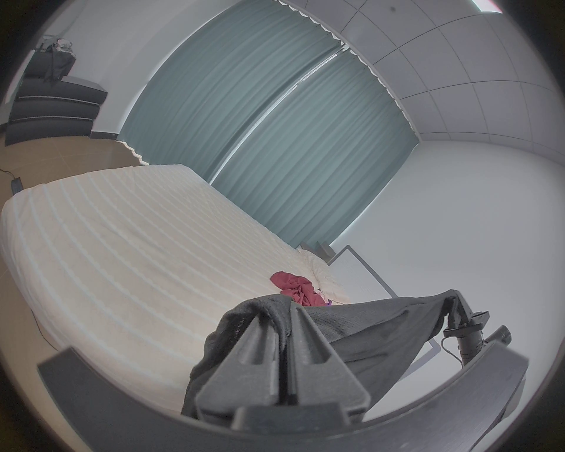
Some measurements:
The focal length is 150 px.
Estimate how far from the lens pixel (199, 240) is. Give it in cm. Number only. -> 68.2
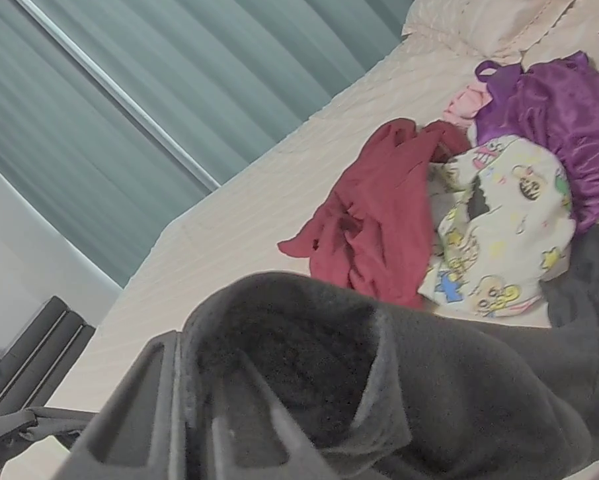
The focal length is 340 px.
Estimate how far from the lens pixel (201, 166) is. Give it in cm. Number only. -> 193.7
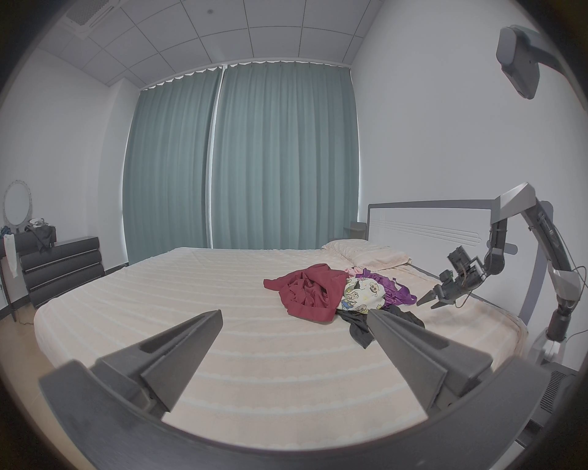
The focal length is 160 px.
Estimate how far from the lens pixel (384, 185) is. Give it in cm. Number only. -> 128.3
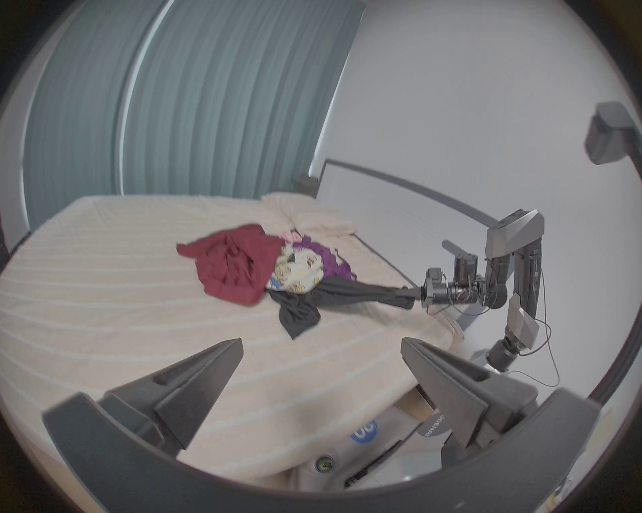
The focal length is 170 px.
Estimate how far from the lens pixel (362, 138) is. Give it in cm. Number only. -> 106.4
